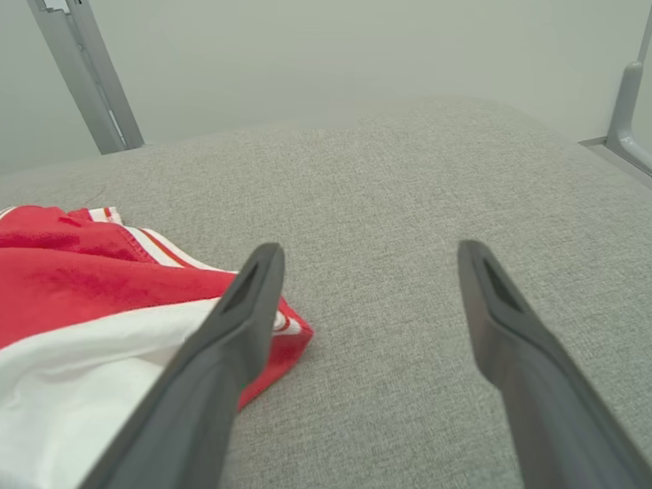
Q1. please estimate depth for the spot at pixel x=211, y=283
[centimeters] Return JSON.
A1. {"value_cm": 22}

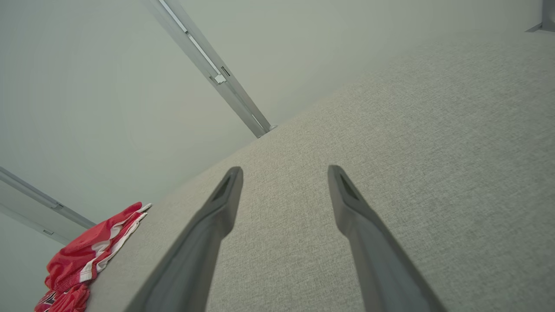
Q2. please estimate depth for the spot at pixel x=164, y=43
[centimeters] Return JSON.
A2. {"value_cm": 57}

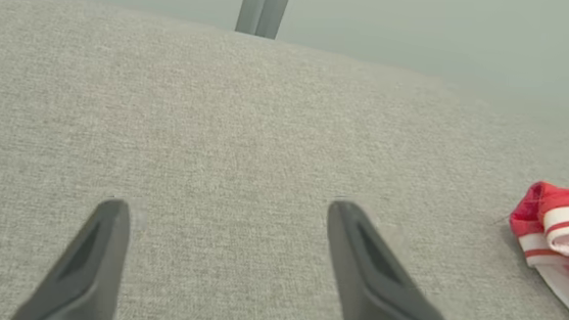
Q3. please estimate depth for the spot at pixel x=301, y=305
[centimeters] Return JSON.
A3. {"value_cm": 20}

